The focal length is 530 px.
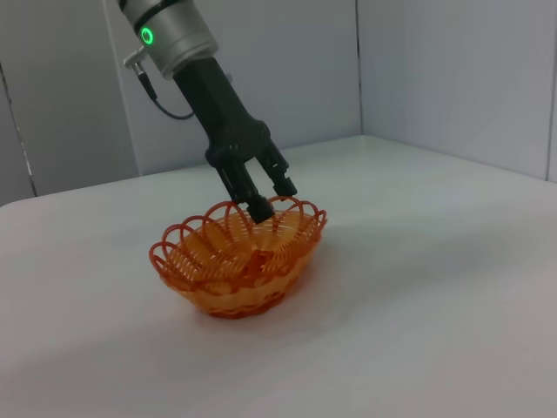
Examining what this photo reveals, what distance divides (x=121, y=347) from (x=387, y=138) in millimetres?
645

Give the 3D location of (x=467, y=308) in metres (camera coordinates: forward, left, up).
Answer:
(0.366, -0.126, -0.068)

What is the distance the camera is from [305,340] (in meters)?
0.349

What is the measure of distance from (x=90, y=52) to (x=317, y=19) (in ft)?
1.460

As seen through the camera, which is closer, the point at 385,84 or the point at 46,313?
the point at 46,313

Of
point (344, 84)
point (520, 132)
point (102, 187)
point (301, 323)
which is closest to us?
point (301, 323)

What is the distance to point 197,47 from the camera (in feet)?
1.360

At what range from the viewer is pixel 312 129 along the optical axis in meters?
0.933

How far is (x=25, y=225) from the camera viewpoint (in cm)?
64.9

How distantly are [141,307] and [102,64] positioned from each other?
2.444 feet

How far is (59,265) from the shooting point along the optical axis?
1.686 feet

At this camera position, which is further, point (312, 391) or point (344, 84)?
point (344, 84)

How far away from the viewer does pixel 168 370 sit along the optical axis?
13.11 inches

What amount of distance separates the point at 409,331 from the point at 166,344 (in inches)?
6.44

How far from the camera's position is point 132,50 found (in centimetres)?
79.6

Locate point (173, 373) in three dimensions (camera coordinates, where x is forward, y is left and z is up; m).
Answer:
(0.329, 0.069, -0.101)

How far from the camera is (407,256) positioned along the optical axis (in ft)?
1.495

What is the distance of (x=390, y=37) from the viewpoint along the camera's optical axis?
0.838 m

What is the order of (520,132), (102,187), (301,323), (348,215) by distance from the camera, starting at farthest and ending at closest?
1. (102,187)
2. (520,132)
3. (348,215)
4. (301,323)

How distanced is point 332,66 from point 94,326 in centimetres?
65.9

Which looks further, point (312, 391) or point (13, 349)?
point (13, 349)

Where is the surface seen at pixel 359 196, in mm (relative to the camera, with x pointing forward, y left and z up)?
(626, -90, 17)

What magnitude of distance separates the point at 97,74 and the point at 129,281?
2.267 ft
